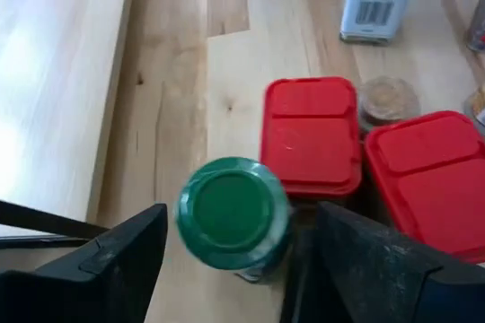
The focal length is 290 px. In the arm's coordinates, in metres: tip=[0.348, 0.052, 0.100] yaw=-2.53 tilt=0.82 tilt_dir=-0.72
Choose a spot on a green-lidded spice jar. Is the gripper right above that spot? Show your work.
Green-lidded spice jar: pixel (233, 213)
Spot straight below the gripper: (243, 214)
Offset right in the image ≈ -0.002 m
Offset up in the image ≈ -0.003 m
Image right, in the arm's axes = (cos(yaw), sin(yaw)) = (cos(-2.53), sin(-2.53)) = (-0.819, -0.574)
Image up, in the arm's axes = (-sin(yaw), cos(yaw)) = (0.574, -0.819)
Move = offset right × image right + offset up × image up = -0.002 × (-0.819, -0.574) + (-0.003) × (0.574, -0.819) = (0.000, 0.004) m
Target = tip + move = (0.348, 0.052) + (0.000, 0.004) = (0.348, 0.056) m
Distance to move = √(0.000² + 0.004²) = 0.004 m
Lined up (within 0.02 m)? 0.004 < 0.02, so yes
